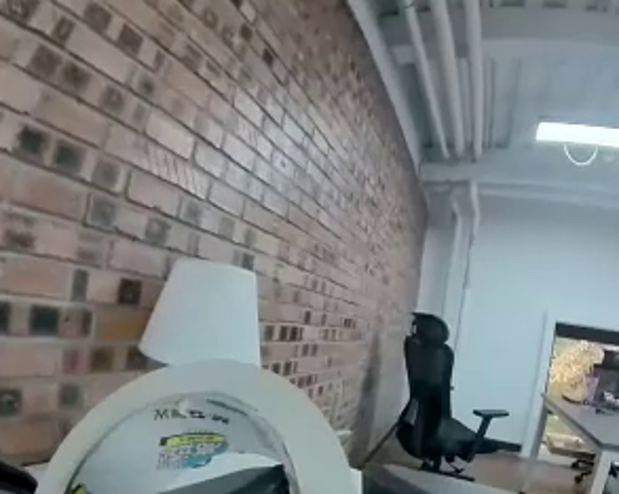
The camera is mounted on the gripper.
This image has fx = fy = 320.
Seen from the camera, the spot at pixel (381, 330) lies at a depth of 197.3 centimetres.
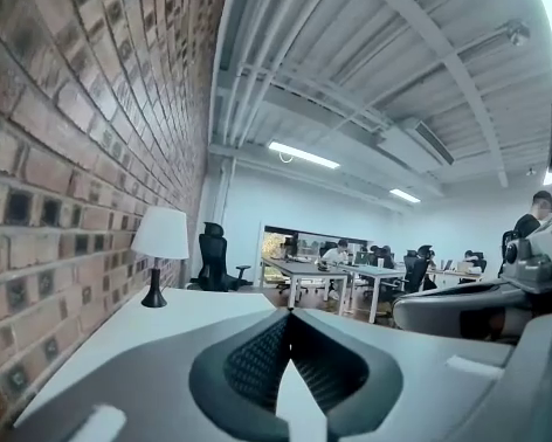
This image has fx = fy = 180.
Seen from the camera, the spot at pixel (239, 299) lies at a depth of 78.8 centimetres.
